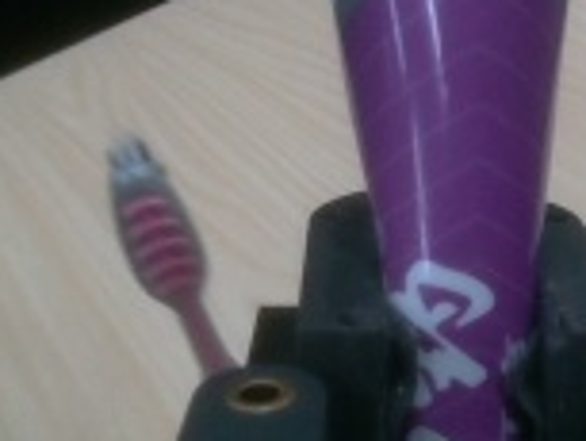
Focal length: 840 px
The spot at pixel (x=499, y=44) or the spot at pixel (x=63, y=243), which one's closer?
spot at pixel (x=499, y=44)
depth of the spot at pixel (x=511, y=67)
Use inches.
2.9
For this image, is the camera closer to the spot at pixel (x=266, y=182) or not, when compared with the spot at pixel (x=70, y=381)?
nope
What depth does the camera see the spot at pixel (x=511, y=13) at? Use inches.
2.9
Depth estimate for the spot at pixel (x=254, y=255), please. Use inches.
15.1
